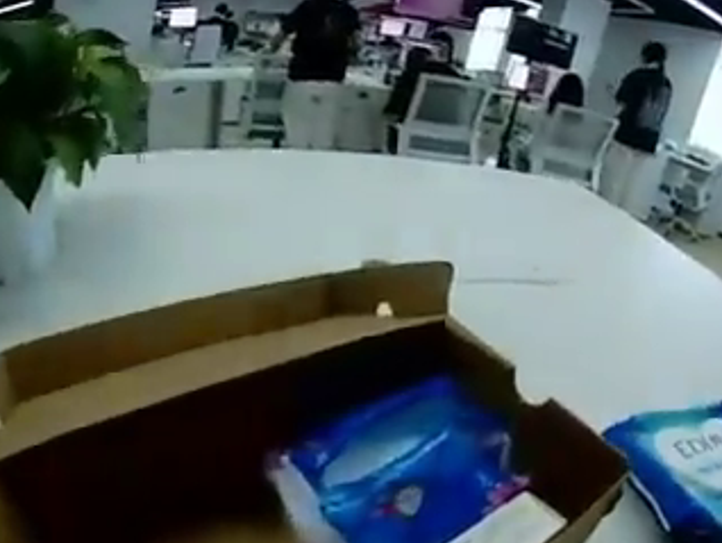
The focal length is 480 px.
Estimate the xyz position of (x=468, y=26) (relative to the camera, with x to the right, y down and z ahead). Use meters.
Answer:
(0.659, -1.839, 3.170)

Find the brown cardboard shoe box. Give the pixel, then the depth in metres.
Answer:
(130, 507), 0.218 metres

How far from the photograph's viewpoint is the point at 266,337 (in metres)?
0.365

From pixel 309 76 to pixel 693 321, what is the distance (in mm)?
2611

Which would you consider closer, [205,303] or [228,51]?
[205,303]

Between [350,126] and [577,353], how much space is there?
276.4cm

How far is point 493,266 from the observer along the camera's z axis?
606 millimetres

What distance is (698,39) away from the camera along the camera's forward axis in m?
4.524

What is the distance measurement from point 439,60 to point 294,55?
0.883 meters

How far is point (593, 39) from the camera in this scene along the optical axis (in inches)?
225.51

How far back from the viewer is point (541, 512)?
195 millimetres

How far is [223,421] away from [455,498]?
0.129 m

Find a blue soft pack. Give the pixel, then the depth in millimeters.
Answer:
(403, 475), 218 millimeters

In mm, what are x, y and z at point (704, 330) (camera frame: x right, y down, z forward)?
(465, 64, 531)

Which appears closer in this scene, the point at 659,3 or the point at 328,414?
the point at 328,414

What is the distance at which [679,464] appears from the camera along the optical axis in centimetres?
26.2

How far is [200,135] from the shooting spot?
295.6 cm

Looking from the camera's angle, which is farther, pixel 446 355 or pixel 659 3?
pixel 659 3

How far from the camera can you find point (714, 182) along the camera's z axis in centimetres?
391.9

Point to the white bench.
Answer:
(700, 316)
